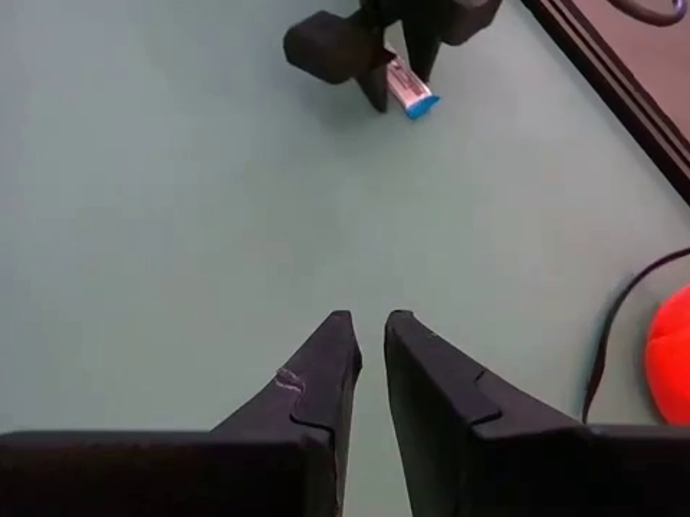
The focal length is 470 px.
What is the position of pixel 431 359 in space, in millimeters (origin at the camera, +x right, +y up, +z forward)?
(15, -17, 80)

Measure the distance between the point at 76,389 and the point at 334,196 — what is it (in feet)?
0.78

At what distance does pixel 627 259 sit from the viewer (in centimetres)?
40.6

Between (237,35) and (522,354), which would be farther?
(237,35)

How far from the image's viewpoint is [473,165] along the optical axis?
0.42 metres

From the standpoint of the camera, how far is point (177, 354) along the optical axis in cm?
32.8

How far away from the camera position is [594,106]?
0.46 metres

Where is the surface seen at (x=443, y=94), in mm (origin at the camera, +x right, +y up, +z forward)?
(92, 154, 440)

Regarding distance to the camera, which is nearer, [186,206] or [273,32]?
[186,206]

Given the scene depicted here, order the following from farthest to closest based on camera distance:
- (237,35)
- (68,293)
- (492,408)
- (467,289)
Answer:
(237,35) > (467,289) > (68,293) > (492,408)

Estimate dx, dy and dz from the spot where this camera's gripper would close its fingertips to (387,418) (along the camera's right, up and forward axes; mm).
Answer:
(22, -95, 224)

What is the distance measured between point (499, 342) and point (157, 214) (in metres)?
0.28

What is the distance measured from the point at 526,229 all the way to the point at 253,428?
0.39 metres

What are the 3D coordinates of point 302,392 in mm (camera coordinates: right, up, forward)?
(-6, -19, 67)

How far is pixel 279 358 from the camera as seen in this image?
1.105ft

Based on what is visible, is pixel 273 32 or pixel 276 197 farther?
pixel 273 32

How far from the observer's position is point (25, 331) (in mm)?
319

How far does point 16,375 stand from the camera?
0.31 meters

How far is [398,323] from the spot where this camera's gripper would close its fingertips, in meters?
0.01

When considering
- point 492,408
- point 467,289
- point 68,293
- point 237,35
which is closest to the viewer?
point 492,408

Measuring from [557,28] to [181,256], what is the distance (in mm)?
431

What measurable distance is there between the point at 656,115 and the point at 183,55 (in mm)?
450

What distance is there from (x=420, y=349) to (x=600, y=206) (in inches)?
15.95

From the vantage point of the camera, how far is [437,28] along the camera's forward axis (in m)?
0.32

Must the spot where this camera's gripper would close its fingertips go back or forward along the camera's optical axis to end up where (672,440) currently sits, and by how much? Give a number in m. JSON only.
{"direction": "back", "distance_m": 0.073}

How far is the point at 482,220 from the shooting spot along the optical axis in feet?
1.31

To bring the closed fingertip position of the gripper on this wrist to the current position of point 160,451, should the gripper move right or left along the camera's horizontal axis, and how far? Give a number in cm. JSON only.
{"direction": "left", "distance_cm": 2.1}
